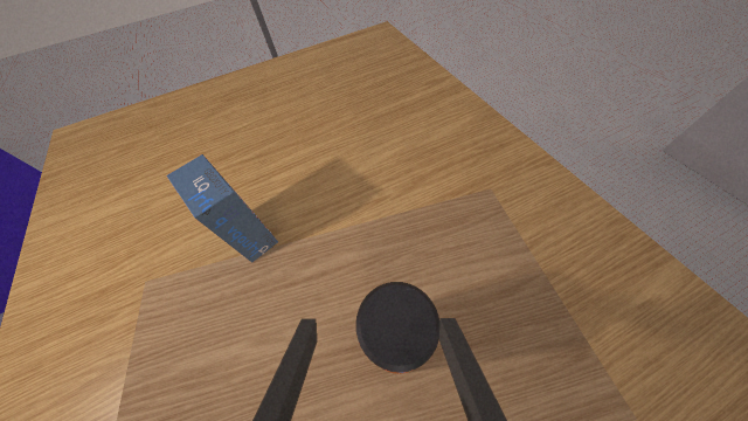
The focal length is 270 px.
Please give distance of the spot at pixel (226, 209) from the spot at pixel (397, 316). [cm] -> 21.4
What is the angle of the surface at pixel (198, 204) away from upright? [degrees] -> 90
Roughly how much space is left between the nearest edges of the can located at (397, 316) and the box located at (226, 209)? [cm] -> 17.9
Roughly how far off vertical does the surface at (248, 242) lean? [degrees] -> 0
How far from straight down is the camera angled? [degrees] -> 32
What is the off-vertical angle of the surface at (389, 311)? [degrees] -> 90
